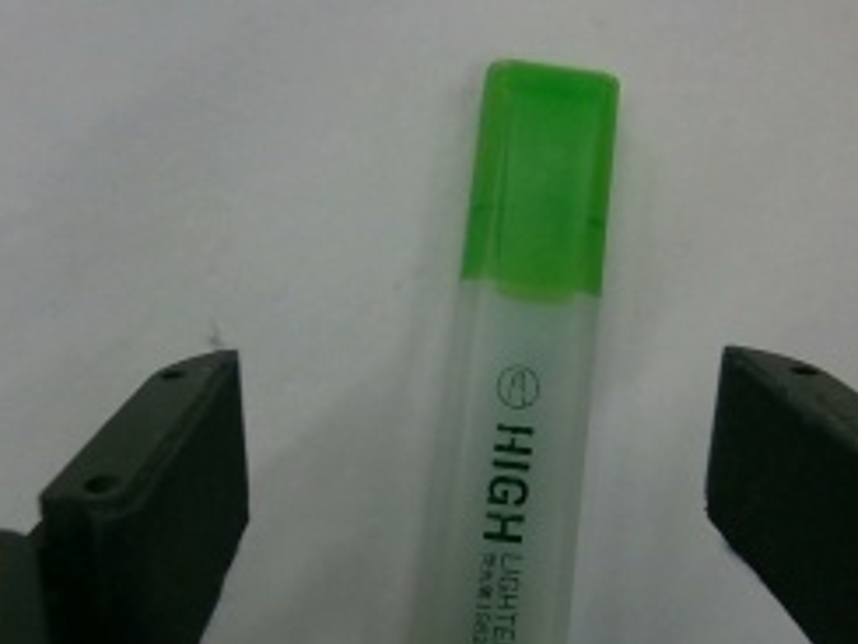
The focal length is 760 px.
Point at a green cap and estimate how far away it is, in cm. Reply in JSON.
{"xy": [541, 180], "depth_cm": 13.0}
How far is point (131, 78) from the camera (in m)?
0.142
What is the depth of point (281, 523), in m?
0.134
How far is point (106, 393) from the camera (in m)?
0.135
